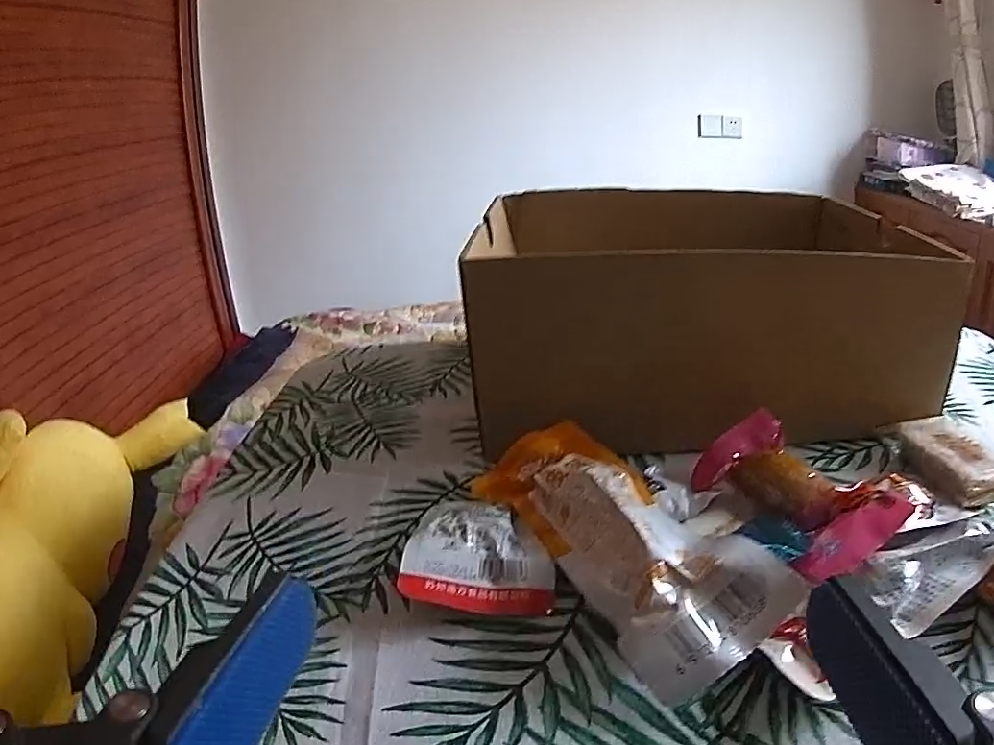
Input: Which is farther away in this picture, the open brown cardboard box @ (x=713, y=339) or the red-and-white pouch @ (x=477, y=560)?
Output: The open brown cardboard box.
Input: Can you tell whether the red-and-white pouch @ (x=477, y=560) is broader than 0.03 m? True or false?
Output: True.
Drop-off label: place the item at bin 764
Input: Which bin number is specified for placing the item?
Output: Bin 764
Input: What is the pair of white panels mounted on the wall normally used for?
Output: Supplying or switching electricity
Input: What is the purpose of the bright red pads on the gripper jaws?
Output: The pads on the gripper jaws are blue, not red.
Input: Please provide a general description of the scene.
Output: The photo shows a room in which several packaged items in shiny, colorful wrappers lie on a cloth with a leaf print. A container stands behind them near a pale wall, and a yellow plush toy rests on the left. The two jaws of a gripper are visible at the bottom of the view.
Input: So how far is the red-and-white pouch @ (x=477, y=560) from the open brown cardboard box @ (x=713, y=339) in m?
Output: 0.166 m.
